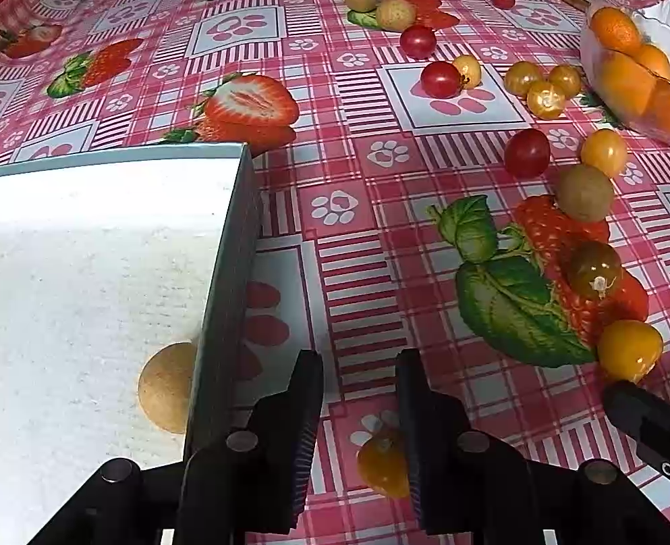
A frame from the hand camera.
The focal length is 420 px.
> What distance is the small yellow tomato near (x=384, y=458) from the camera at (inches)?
4.5 inches
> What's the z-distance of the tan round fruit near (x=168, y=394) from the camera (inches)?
4.2 inches
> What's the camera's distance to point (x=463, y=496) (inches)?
2.7 inches
